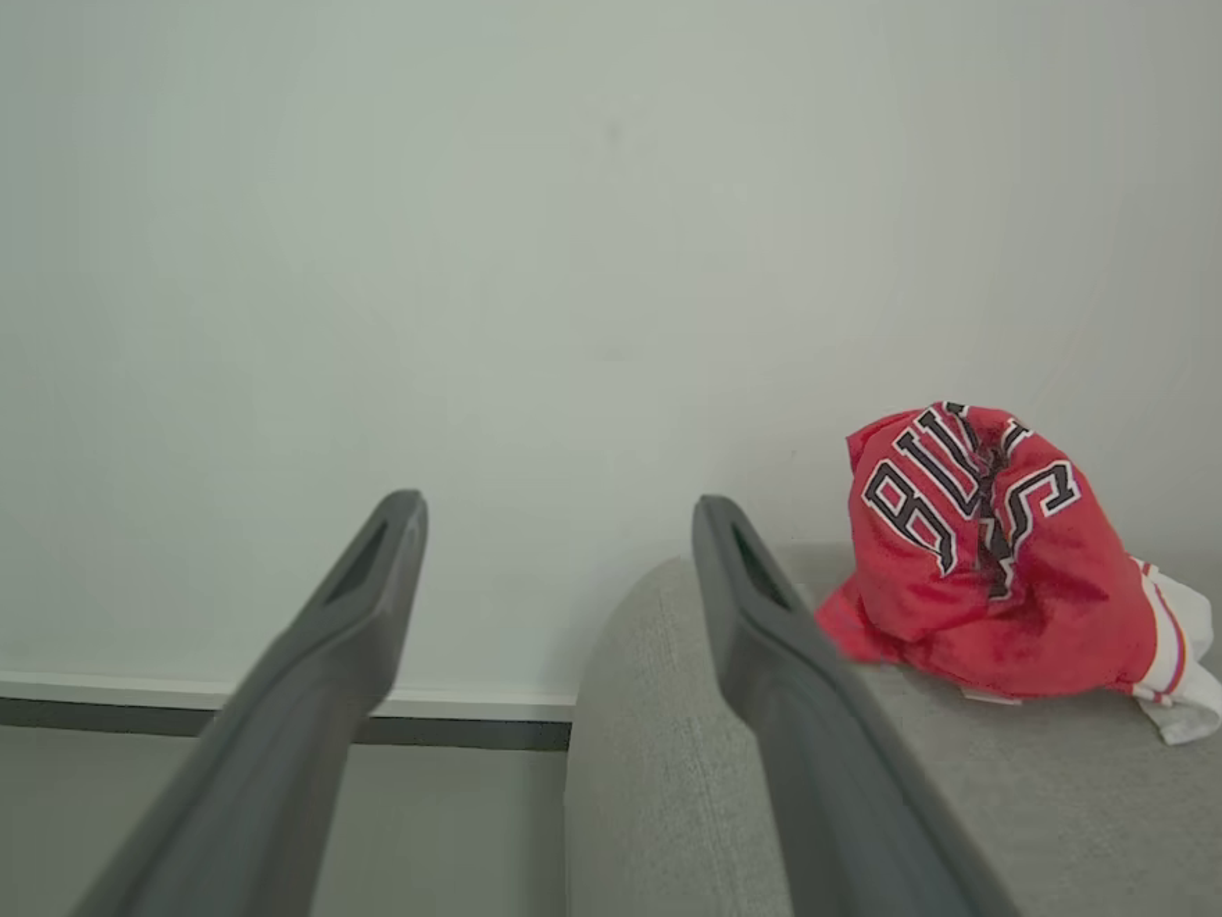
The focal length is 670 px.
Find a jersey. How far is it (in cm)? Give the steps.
Location: (985, 556)
Edge pixels: (1007, 704), (1066, 455)
Span in the image = sqrt((1066 - 1007)**2 + (704 - 455)**2) = 256 px
Actual span ~ 12.1 cm
Distance from the camera = focal length * actual span / span in the image = 670 * 12.1 / 256 = 31.7 cm
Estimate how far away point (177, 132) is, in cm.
47.2
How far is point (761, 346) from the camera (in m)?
0.55
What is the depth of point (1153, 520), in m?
0.64
